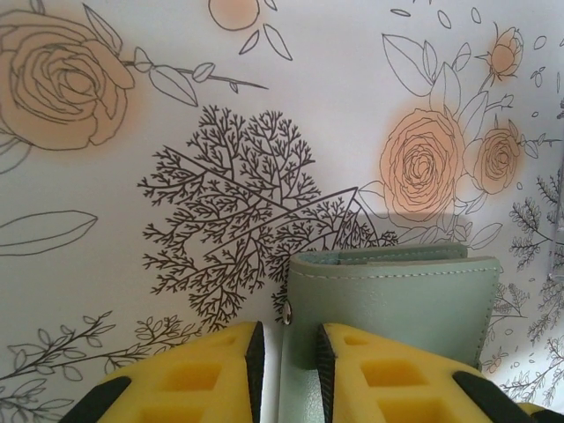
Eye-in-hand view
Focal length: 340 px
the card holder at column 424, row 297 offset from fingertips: right 1.5 inches, up 0.2 inches, forward 0.4 inches
